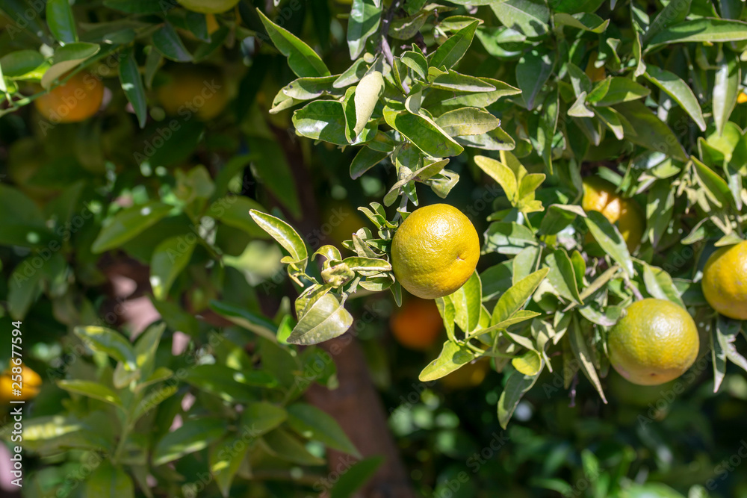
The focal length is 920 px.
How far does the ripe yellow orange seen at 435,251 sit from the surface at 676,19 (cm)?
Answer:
about 28.3 cm
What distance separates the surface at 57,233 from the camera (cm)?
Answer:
about 95.8 cm
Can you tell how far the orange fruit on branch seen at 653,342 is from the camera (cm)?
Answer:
about 69.1 cm
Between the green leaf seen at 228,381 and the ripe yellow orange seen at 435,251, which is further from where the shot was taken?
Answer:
the green leaf
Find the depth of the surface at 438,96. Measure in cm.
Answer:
about 65.3 cm
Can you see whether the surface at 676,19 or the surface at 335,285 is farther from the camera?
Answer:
the surface at 676,19
